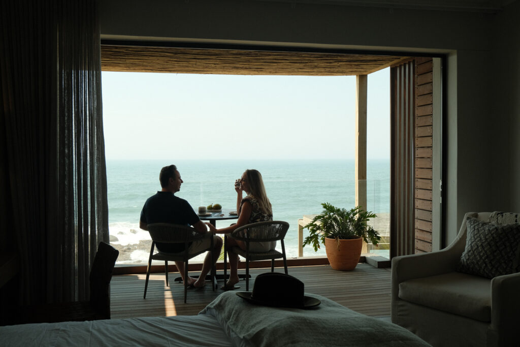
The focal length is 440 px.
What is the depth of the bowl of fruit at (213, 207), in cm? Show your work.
Endpoints: (206, 208), (222, 208)
True size ≈ 17.7 cm
Size in pixels = 222 - 206 = 16 px
Depth = focal length * true size / size in pixels = 440 * 17.7 / 16 = 486.8 cm
